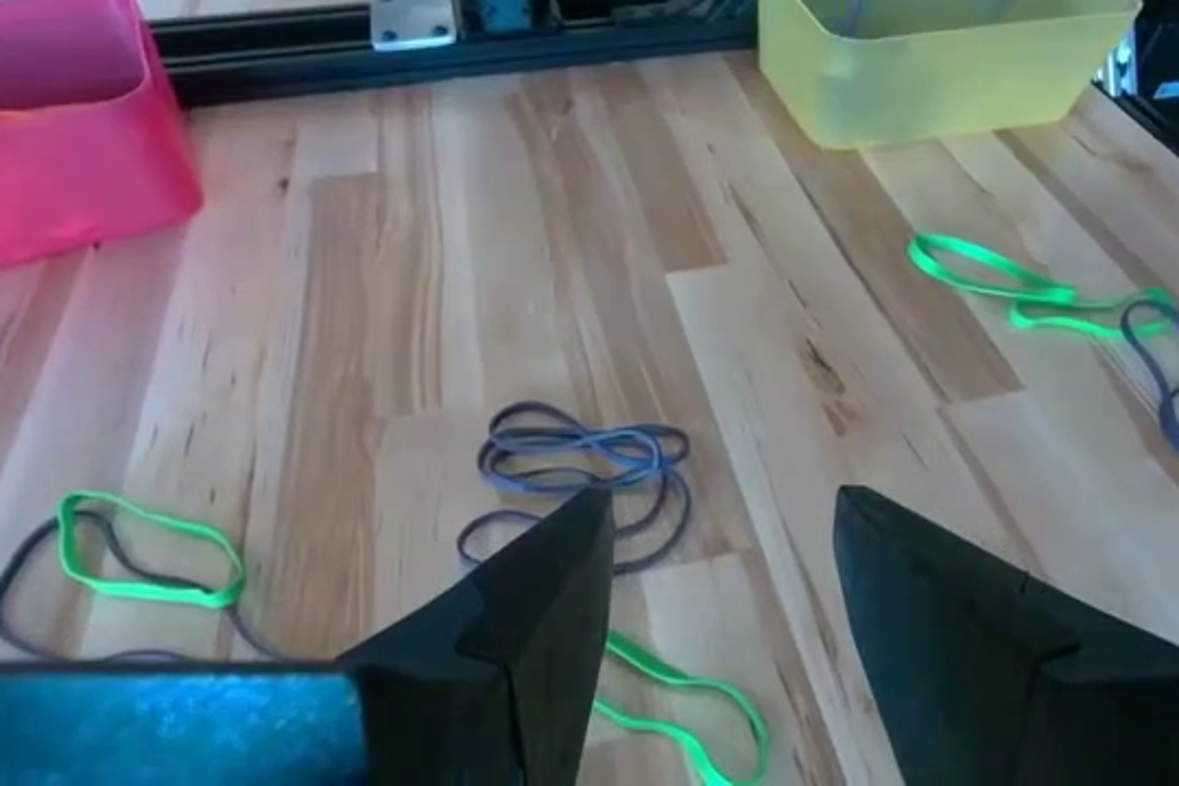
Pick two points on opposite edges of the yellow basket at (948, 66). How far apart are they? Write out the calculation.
Real size ≈ 18.2 cm
Edge pixels: (767, 74), (1090, 74)
Size in the image = 1090 − 767 = 323 px
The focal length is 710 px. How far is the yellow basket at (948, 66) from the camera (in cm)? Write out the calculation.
Depth = focal length × real size / size in the image = 710 × 18.2 / 323 = 40.0 cm
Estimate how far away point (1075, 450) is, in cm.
27.7
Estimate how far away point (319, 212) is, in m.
0.356
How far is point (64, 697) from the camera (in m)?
0.034
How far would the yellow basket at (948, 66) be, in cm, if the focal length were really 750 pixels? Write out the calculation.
Depth = focal length × real size / size in the image = 750 × 18.2 / 323 = 42.3 cm
